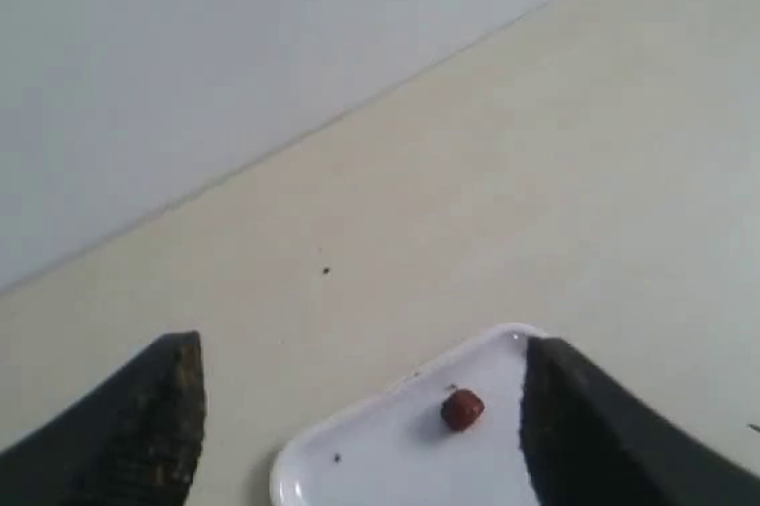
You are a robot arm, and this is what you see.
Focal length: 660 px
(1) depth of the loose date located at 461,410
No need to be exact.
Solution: About 38 cm.
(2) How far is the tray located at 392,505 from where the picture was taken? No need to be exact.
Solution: 37 cm from the camera.
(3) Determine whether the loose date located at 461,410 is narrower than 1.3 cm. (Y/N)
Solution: N.
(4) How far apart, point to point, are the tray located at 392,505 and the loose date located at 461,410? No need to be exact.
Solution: It comes to 6 cm.
